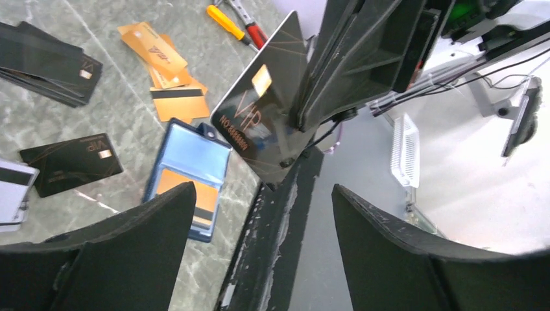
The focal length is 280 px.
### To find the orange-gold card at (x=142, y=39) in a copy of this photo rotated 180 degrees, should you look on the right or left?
right

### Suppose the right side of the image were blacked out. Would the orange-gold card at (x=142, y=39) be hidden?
no

